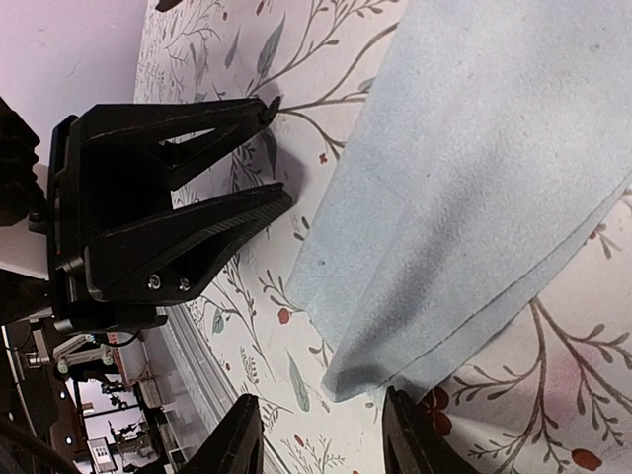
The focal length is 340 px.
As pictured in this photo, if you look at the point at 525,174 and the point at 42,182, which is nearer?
the point at 525,174

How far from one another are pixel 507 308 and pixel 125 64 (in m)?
0.70

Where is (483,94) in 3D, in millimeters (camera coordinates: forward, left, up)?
(65, -37, 31)

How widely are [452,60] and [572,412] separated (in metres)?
0.09

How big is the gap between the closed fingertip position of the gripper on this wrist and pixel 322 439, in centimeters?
5.8

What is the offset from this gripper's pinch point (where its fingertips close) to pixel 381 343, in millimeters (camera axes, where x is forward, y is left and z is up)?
(3, -18, 20)

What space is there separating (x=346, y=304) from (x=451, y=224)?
4.9 centimetres

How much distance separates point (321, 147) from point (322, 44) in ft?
0.12

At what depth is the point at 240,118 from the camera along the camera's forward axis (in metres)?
0.13

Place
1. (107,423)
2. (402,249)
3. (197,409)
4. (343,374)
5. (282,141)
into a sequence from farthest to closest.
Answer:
(107,423) > (197,409) > (282,141) > (343,374) > (402,249)

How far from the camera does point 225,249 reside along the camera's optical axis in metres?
0.14

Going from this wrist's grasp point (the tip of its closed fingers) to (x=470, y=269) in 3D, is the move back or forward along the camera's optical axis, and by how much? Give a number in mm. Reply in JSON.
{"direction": "back", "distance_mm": 20}

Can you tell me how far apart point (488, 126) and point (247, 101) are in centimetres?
9.4

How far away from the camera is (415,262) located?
0.275 ft

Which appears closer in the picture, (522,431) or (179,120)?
(522,431)

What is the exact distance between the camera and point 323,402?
130 mm

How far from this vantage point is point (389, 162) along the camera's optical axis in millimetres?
90

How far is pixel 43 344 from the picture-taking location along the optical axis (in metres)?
0.67

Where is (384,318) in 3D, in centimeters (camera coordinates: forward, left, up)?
(9.3, -1.9, -2.4)

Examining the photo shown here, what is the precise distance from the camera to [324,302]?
120mm

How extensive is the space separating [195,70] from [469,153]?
221 mm

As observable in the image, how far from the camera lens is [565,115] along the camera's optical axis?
0.170ft

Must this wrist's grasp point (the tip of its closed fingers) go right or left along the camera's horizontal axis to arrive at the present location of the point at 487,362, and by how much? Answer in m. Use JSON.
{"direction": "right", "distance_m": 0.040}

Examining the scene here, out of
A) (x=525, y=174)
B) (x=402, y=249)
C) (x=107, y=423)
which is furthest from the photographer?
(x=107, y=423)

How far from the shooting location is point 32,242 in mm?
103

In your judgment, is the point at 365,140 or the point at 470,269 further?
the point at 365,140

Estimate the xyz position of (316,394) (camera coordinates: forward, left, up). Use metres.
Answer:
(0.134, 0.001, -0.068)
